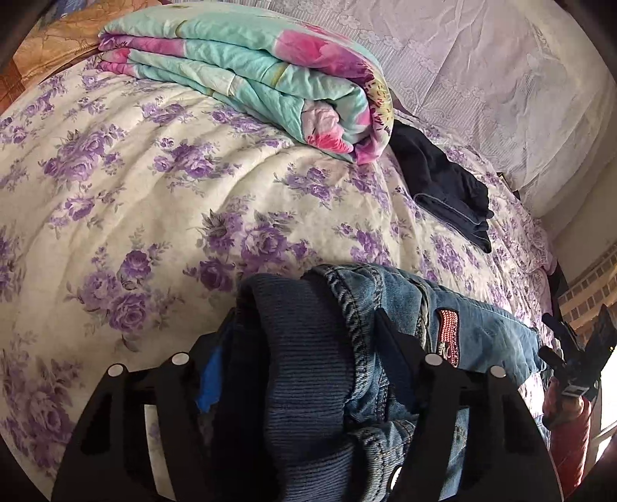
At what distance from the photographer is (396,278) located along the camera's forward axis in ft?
0.481

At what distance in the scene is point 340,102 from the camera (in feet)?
0.662

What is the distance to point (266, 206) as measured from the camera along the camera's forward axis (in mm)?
155

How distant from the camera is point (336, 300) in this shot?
0.106 m

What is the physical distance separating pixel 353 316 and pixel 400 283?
2.29 inches

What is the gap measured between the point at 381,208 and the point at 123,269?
0.213 m

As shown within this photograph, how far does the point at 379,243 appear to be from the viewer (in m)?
0.186

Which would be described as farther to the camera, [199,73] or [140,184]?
[199,73]

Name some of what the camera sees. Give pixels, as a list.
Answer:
- dark ribbed waistband [309,406]
- orange-brown cushion [58,43]

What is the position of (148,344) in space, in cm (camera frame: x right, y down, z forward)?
(-7.0, 4.0, 8.3)

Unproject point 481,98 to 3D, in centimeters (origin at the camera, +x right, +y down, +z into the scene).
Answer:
(47.4, -42.0, 40.2)

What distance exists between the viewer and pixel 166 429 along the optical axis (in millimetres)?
42

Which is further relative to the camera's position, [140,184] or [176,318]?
[140,184]

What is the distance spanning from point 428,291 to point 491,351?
0.146 m

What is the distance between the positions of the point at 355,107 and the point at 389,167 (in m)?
0.146

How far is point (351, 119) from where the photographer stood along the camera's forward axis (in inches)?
8.25

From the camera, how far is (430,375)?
0.065m

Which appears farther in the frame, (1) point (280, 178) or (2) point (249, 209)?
(1) point (280, 178)
